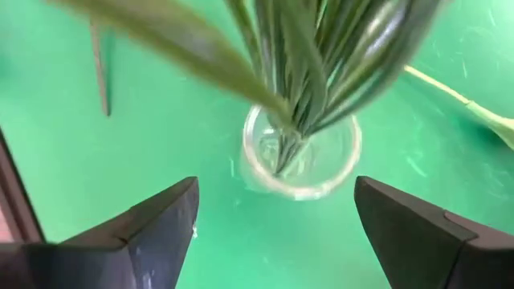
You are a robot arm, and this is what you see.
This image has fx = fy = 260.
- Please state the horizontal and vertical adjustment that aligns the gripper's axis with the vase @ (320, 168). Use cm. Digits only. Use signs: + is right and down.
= 5.0, 5.4
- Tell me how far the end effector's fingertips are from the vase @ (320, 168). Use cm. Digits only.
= 14.7
